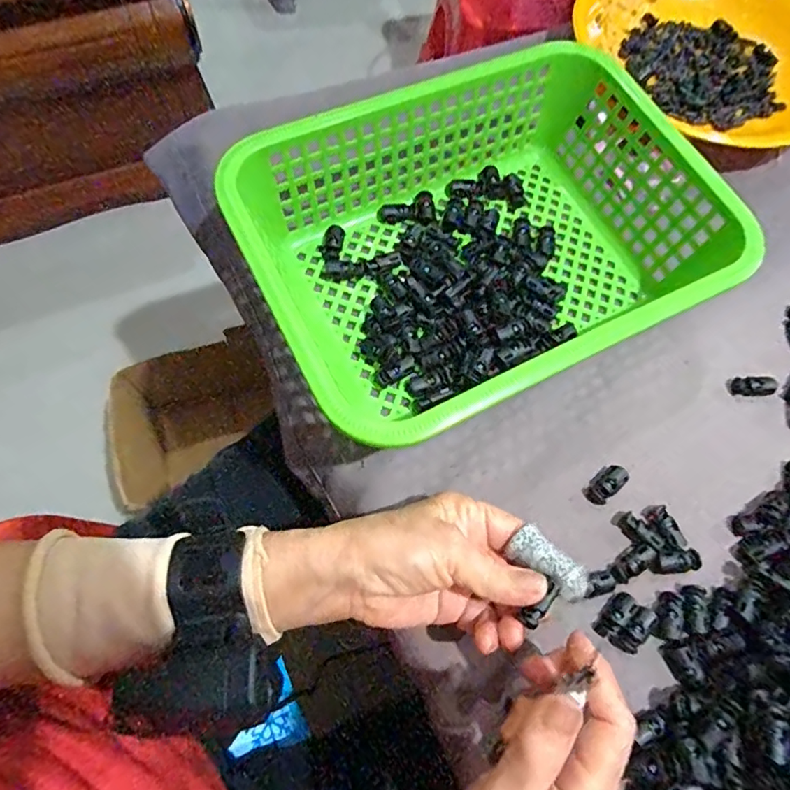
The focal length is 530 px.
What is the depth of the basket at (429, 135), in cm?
35.9
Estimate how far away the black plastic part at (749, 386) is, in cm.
37.7
